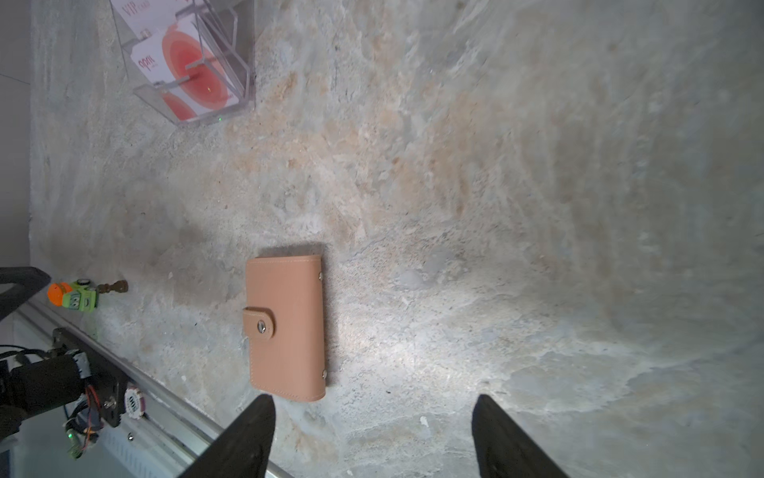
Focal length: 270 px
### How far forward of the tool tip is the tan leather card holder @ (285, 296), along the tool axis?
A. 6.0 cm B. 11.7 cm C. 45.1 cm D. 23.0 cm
B

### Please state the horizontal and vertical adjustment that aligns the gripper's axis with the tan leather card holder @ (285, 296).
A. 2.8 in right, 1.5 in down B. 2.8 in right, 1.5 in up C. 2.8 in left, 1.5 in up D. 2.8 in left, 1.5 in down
D

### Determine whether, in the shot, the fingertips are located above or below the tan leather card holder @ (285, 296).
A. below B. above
A

